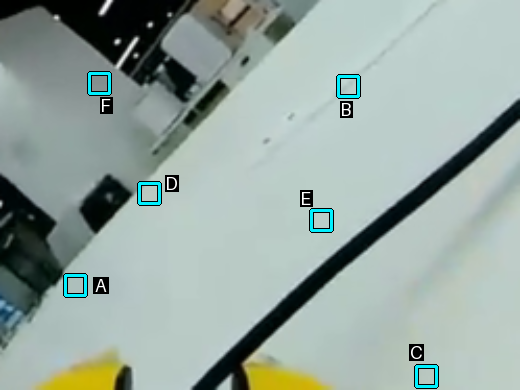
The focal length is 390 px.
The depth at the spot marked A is 35in.
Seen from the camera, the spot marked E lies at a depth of 8in.
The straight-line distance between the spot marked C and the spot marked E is 5in.
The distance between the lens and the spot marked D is 36in.
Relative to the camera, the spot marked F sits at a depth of 118in.
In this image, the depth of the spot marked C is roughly 4in.
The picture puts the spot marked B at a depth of 12in.
